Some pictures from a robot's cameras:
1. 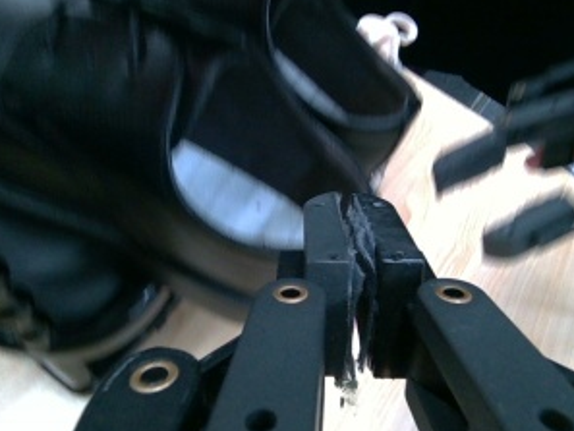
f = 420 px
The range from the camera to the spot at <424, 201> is 436 millimeters.
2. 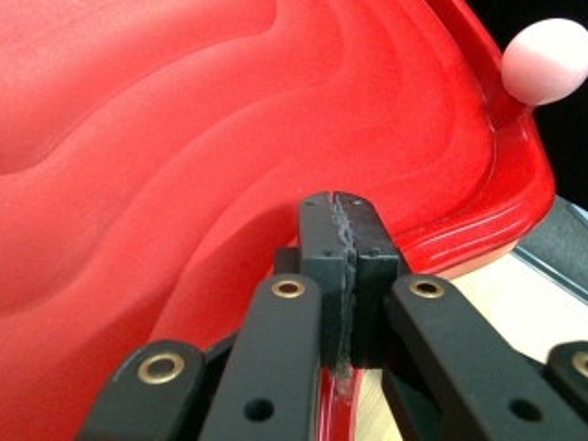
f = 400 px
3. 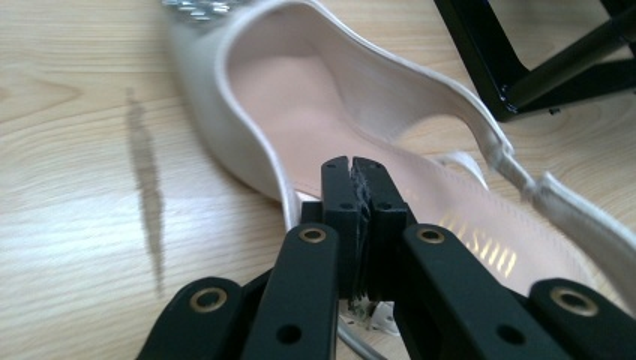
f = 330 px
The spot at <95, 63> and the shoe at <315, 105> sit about 105 millimeters from each other.
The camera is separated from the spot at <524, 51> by 261 millimeters.
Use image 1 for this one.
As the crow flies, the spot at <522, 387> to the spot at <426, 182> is 424 millimeters.
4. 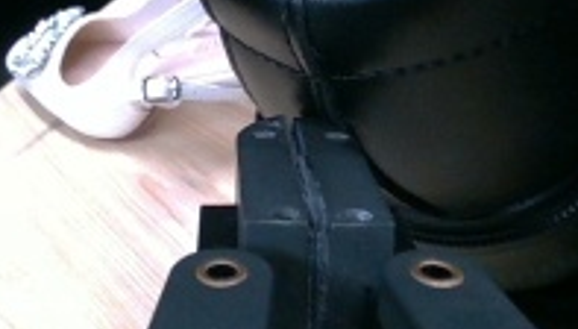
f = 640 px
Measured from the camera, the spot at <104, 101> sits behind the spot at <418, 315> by 301 millimeters.
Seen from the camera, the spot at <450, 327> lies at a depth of 65 millimeters.
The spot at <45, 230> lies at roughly 354 millimeters from the camera.
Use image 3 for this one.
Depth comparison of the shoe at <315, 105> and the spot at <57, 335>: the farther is the shoe at <315, 105>.
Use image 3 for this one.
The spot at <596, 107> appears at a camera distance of 273 millimeters.
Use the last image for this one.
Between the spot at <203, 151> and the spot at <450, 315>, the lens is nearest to the spot at <450, 315>.
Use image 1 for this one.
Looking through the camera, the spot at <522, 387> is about 51 millimeters away.
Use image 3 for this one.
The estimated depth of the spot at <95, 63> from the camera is 146 millimeters.
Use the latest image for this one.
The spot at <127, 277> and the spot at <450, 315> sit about 276 millimeters from each other.
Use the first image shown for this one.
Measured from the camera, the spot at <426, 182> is 453 millimeters away.
